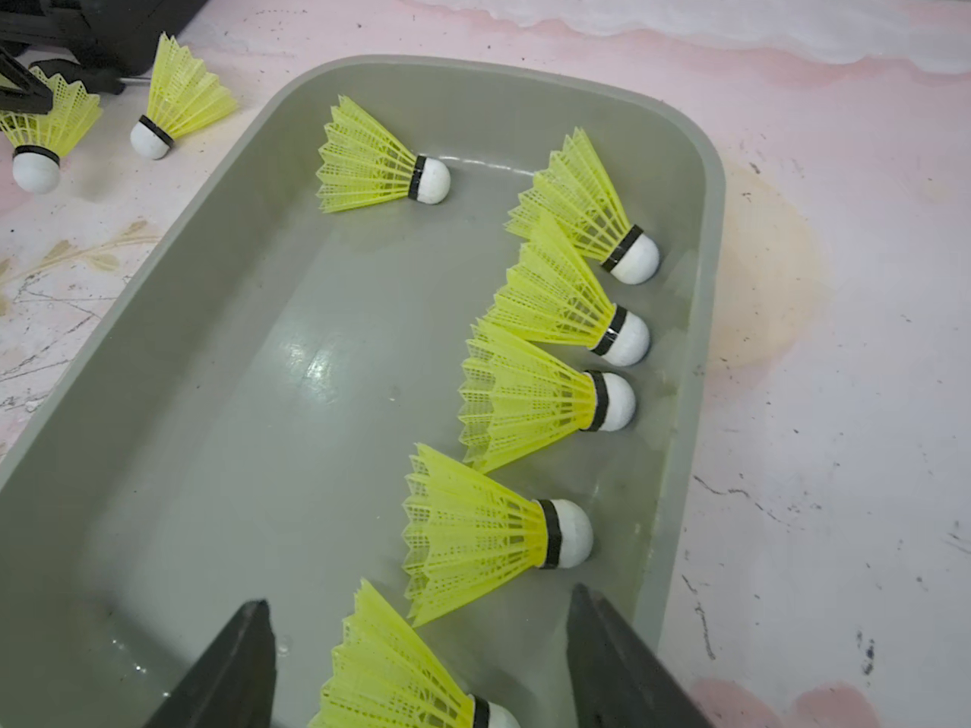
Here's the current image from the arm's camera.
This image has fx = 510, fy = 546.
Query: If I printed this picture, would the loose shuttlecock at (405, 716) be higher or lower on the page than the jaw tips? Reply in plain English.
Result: The loose shuttlecock at (405, 716) is lower in the picture.
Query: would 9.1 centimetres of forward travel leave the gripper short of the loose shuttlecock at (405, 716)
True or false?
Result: False
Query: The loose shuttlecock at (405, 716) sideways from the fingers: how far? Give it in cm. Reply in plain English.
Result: Roughly 0.5 centimetres to the left for the loose shuttlecock at (405, 716).
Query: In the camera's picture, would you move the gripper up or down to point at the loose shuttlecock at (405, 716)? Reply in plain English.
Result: Shift down.
